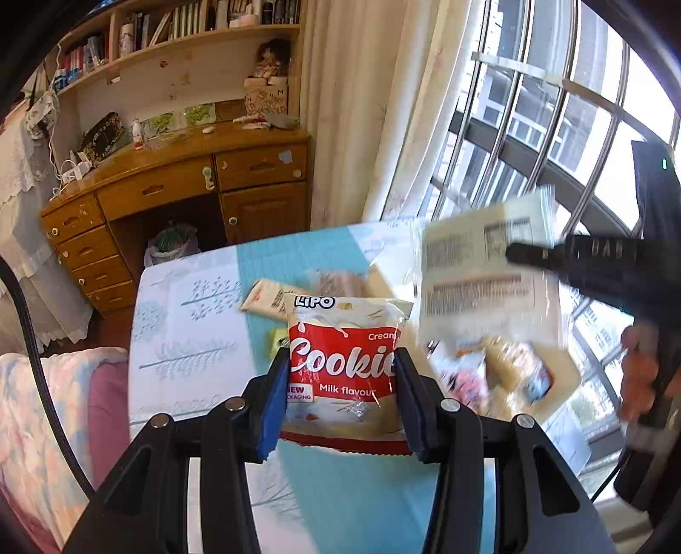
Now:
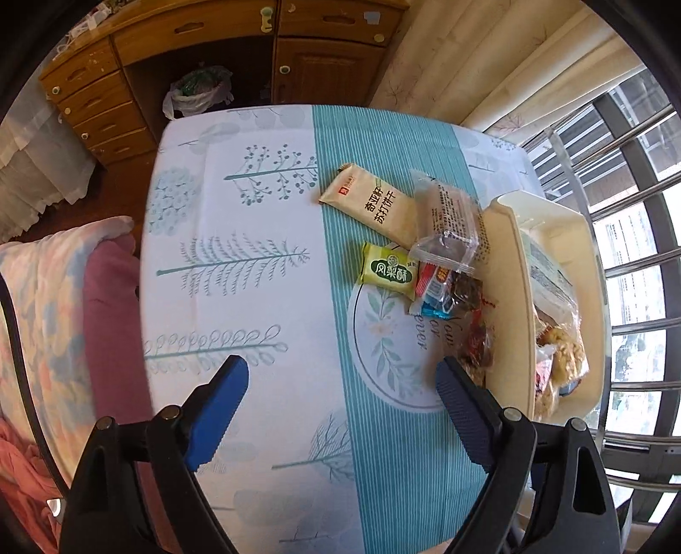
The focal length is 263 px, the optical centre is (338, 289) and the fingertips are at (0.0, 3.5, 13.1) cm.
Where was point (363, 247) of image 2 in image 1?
[273, 333]
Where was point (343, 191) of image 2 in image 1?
[256, 299]
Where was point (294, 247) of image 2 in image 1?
[227, 342]
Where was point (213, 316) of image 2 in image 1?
[175, 392]
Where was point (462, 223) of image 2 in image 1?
[340, 292]
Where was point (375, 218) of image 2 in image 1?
[279, 311]
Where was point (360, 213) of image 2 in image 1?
[269, 311]
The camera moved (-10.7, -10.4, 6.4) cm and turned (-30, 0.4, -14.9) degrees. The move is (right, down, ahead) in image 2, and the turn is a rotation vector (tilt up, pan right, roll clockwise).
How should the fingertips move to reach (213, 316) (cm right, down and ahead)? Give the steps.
In image 1: (175, 392)
Lens distortion: too large to triangulate
Estimated depth ≈ 23.3 cm
Right of the camera ≈ -12.1 cm
Down from the camera ≈ 2.7 cm
From the fingertips = (right, down, depth) − fingertips = (-12.1, 2.7, 23.3) − (0.0, 3.5, 13.1) = (-12.1, -0.8, 10.2) cm
Would closing now pinch that exact spot? no
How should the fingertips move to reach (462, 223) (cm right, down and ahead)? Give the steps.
In image 1: (340, 292)
Lens distortion: too large to triangulate
Estimated depth ≈ 24.7 cm
Right of the camera ≈ 13.0 cm
Down from the camera ≈ -6.9 cm
From the fingertips = (right, down, depth) − fingertips = (13.0, -6.9, 24.7) − (0.0, 3.5, 13.1) = (13.0, -10.4, 11.6) cm
Would closing now pinch that exact spot? no
